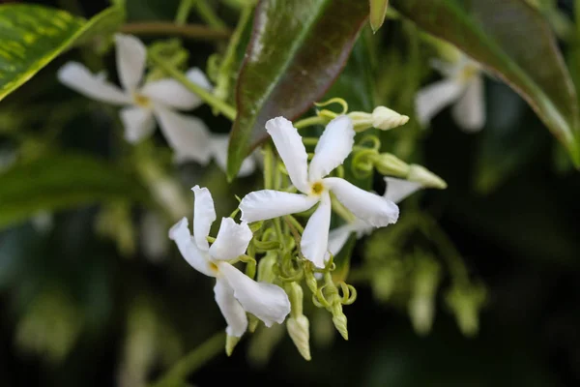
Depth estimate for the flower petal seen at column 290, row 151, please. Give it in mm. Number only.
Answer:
162
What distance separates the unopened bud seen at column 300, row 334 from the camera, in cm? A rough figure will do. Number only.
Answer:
18
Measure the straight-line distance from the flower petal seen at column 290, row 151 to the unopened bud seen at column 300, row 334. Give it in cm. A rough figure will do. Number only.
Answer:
3
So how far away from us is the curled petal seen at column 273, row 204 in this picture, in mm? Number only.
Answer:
160
